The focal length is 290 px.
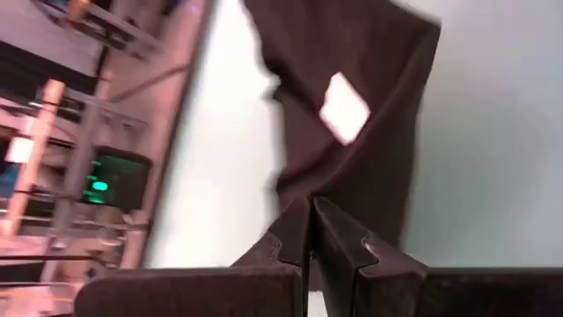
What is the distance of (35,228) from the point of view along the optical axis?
246.5 centimetres

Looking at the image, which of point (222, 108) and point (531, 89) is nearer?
point (531, 89)

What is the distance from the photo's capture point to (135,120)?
302.5 cm

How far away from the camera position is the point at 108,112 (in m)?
2.821

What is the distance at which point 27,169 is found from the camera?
2325mm

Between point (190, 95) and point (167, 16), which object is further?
point (167, 16)

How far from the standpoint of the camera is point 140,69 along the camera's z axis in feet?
11.648

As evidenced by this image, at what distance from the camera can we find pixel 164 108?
276.0cm

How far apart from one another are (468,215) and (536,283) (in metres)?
0.175

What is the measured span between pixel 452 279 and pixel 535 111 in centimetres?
19.7

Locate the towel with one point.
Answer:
[310, 188]

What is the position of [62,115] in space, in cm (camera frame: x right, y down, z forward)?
(-202.5, -41.5, 256.8)

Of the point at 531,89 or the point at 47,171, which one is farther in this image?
the point at 47,171

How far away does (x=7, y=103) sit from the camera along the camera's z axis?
8.392ft

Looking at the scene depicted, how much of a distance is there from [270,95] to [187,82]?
0.248 m

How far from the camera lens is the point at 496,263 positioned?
0.168m

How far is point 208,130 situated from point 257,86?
4.44 inches

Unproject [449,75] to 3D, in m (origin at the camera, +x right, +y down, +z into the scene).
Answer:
(0.124, -0.065, 0.213)
